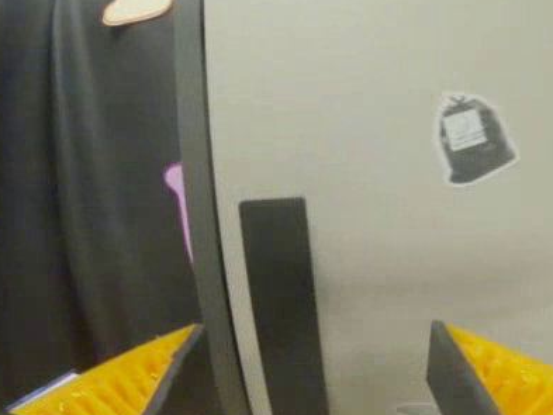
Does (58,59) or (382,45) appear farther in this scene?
(58,59)

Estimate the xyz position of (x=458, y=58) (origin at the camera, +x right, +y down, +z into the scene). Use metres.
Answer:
(0.092, -0.086, 0.211)

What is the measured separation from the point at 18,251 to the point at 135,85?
457mm

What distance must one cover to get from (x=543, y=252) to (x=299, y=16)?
0.199 meters

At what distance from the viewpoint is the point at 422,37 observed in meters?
0.213

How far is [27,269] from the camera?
86.3cm

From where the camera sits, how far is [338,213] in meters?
0.239

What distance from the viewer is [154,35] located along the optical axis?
2.627 feet

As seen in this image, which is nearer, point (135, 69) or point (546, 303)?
point (546, 303)

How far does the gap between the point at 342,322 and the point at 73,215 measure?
2.806 ft

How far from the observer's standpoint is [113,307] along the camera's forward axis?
0.952m

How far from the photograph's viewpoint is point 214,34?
23.6 cm

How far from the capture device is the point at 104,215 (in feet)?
2.999

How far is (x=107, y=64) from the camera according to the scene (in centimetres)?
85.5

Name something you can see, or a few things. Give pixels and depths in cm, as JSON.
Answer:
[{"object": "shoe cabinet door", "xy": [473, 184], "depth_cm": 22.2}]

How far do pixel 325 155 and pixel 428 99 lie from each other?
0.206 feet

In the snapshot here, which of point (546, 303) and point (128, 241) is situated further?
point (128, 241)

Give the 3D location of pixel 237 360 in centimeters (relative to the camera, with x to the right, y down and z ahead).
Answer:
(-2.6, 10.8, 26.8)
